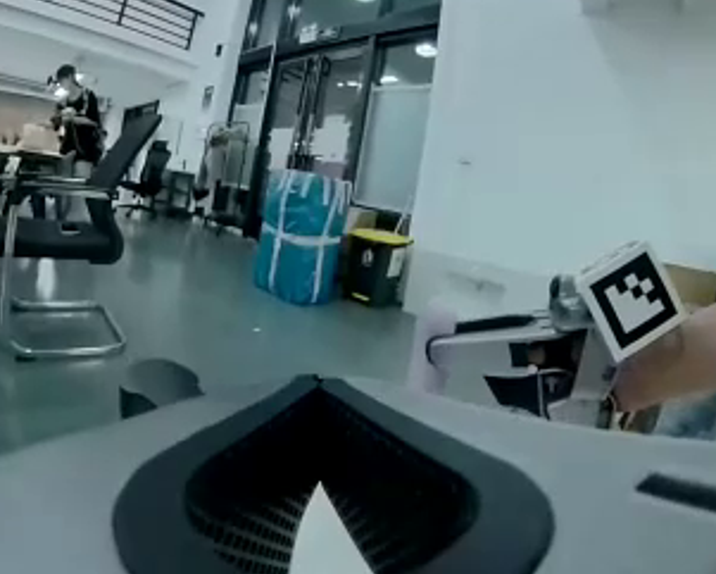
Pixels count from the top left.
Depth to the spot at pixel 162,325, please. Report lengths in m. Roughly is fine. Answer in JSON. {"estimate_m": 1.7}
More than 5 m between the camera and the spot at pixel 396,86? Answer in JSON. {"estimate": false}
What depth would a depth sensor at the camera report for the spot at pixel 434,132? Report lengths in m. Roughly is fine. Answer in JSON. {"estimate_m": 2.7}
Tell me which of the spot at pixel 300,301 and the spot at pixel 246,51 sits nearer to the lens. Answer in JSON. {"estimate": "spot at pixel 300,301"}
